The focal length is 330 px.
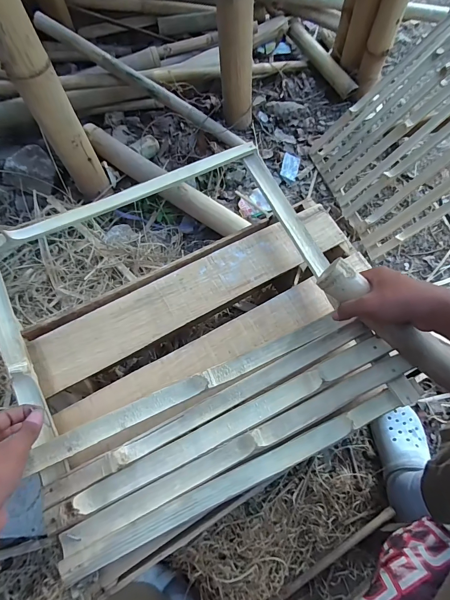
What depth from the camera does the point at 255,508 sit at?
0.67m

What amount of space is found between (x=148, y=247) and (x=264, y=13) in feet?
3.60

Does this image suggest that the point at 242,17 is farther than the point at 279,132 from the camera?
No

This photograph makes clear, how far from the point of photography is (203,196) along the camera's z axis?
0.96 m

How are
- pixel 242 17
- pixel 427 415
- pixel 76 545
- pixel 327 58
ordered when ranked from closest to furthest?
pixel 76 545 < pixel 427 415 < pixel 242 17 < pixel 327 58

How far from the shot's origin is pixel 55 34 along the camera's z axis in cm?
92.1

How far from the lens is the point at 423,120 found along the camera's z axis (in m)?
0.88

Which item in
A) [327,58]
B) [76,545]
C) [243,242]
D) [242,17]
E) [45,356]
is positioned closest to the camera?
[76,545]

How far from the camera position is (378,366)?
1.517 ft

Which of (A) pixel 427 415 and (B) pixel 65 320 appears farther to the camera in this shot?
(A) pixel 427 415

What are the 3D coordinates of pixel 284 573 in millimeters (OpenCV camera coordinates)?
(119, 551, 667)

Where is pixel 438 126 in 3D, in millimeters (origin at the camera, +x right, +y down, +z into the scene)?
(555, -451, 860)

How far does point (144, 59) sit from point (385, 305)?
48.31 inches

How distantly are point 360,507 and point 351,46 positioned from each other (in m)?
1.36

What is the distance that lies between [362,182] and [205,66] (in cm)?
68.7

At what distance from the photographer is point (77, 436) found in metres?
0.42

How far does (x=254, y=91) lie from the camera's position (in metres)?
1.21

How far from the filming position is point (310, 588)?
66.8 centimetres

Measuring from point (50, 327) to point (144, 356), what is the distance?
372 mm

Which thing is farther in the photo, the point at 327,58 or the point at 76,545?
the point at 327,58

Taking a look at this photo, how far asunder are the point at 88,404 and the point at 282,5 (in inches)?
62.38

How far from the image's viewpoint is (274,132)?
116.2 centimetres

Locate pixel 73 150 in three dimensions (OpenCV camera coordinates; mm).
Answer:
(-387, -382, 842)
